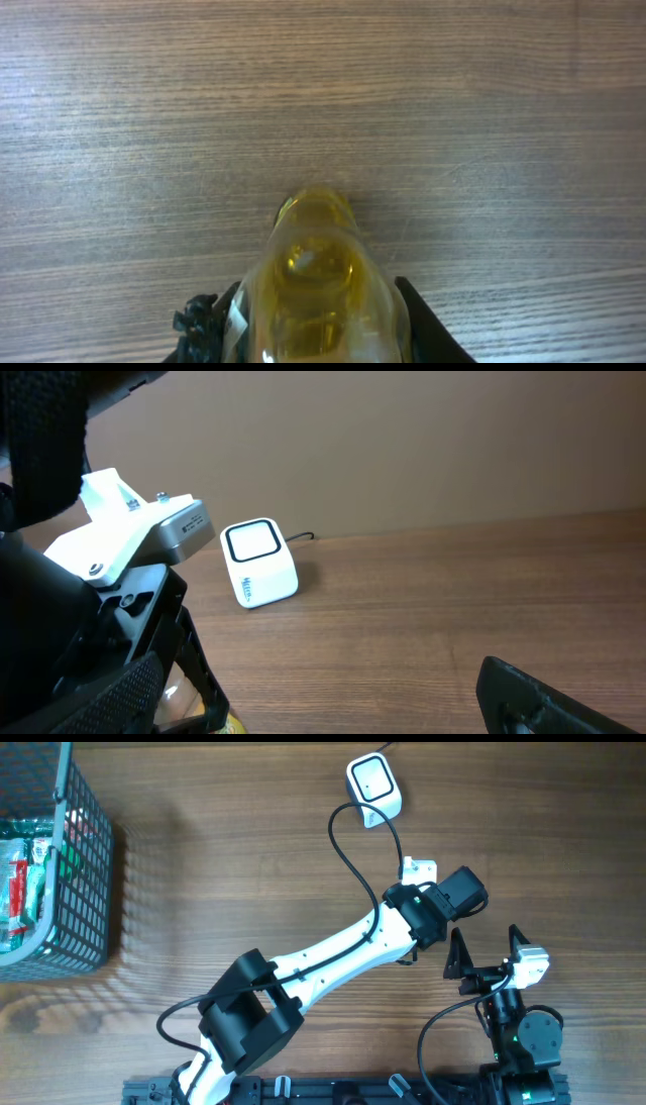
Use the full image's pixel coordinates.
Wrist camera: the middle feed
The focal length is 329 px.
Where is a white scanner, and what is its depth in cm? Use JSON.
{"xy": [258, 563], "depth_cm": 45.2}
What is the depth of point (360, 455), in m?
0.555
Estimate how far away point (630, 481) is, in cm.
52.5
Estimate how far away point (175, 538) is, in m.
0.163
